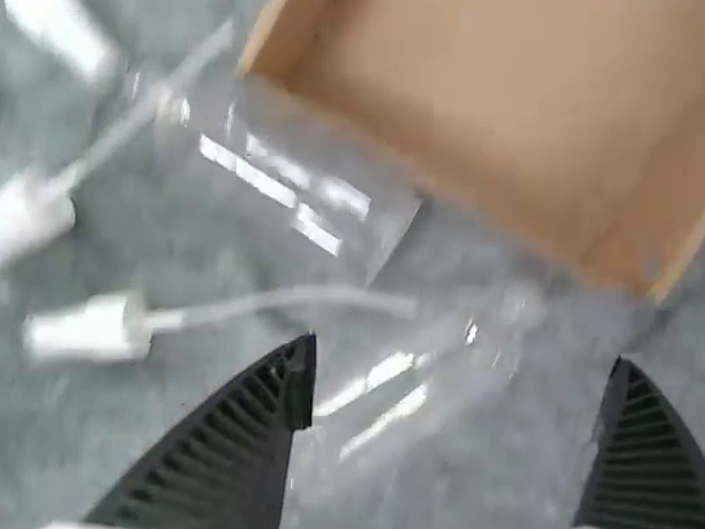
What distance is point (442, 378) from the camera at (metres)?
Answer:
That's 0.239 metres.
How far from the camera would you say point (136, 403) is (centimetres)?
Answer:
Point (136, 403) sits about 24.5 centimetres away.
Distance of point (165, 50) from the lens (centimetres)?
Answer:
It's roughly 23.8 centimetres from the lens.
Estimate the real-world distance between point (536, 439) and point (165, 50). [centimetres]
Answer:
roughly 21.7 centimetres
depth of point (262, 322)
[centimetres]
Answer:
Around 24.0 centimetres.
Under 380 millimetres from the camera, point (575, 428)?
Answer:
yes
